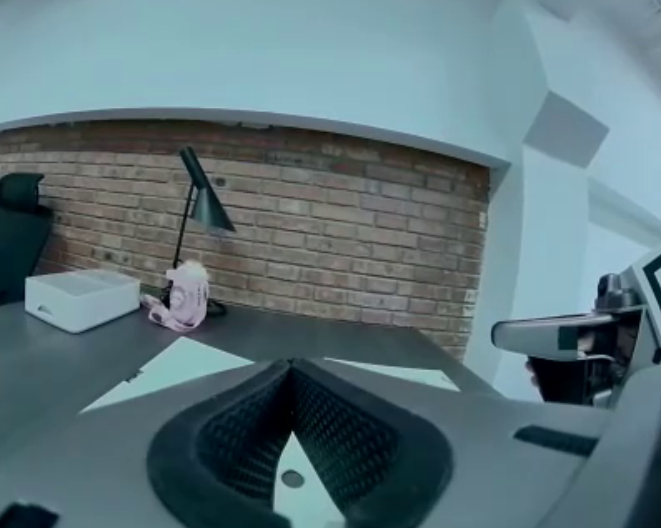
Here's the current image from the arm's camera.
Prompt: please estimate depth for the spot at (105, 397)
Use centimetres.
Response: Maybe 24 centimetres.

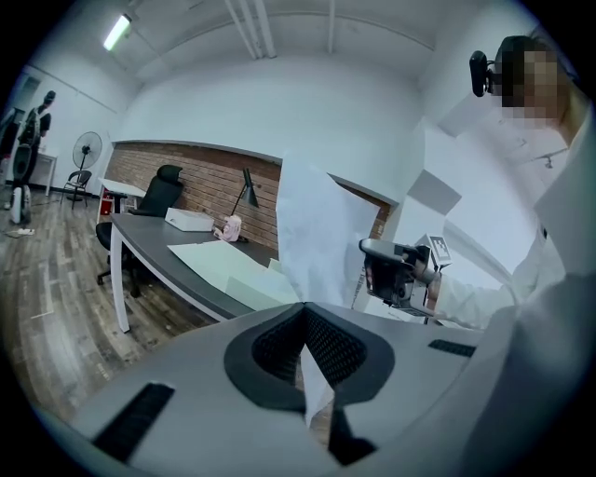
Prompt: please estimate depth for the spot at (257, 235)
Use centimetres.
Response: Maybe 110 centimetres.

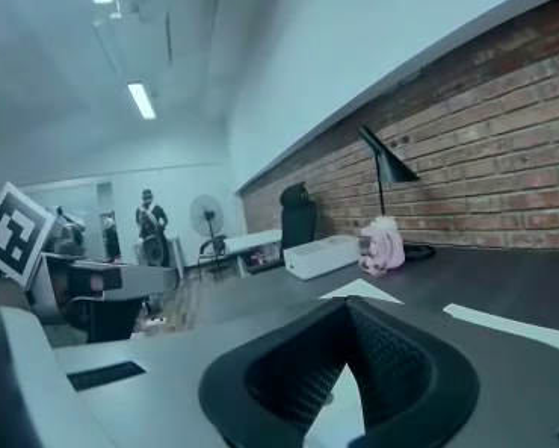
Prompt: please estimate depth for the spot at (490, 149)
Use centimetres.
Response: Maybe 46 centimetres.

